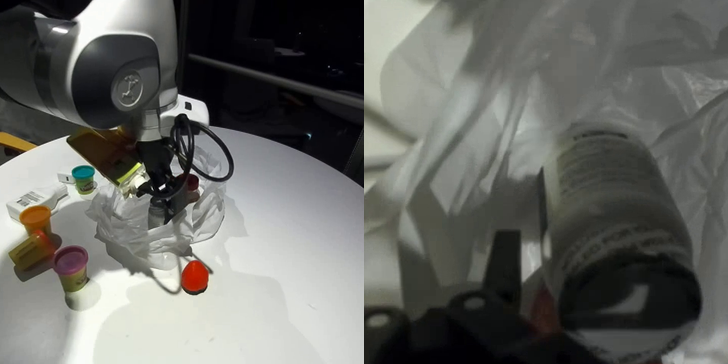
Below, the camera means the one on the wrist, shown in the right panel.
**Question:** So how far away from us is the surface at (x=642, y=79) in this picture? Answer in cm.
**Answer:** Looks like 19.3 cm.

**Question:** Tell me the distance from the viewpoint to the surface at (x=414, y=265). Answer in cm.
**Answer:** Approximately 15.5 cm.

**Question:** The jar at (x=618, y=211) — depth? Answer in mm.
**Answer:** Close to 156 mm.

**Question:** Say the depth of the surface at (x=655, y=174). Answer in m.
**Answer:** It's 0.177 m away.

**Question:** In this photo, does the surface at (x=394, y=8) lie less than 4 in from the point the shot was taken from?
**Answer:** no

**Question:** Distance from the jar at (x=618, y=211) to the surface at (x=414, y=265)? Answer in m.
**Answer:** ~0.058 m

